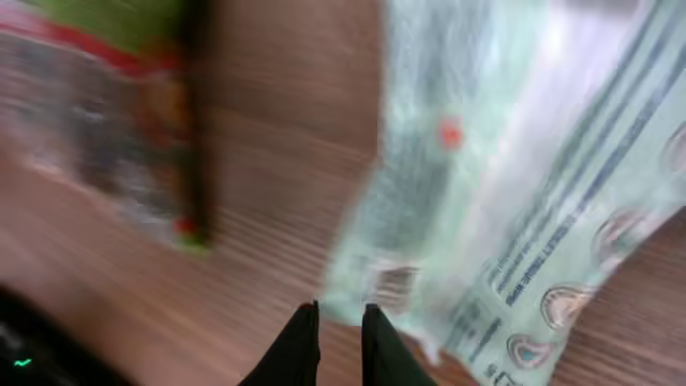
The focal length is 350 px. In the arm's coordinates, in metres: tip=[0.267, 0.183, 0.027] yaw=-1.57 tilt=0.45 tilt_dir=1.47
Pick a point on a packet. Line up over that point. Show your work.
Packet: pixel (525, 186)
Where the gripper would land: (385, 251)
Error right in the picture ~ 0.040 m
Error up in the picture ~ 0.033 m
Picture right, in the arm's axes = (cos(yaw), sin(yaw)) = (cos(-1.57), sin(-1.57)) = (0.001, -1.000)
Picture up, in the arm's axes = (-sin(yaw), cos(yaw)) = (1.000, 0.001)
Move = error right * picture right + error up * picture up = 0.040 * (0.001, -1.000) + 0.033 * (1.000, 0.001) = (0.033, -0.040) m
Goal = tip + move = (0.267, 0.183) + (0.033, -0.040) = (0.300, 0.143) m
Length of the move = sqrt(0.033**2 + (-0.040)**2) = 0.052 m
Lined up already (within 0.02 m)? 0.052 >= 0.02, so no
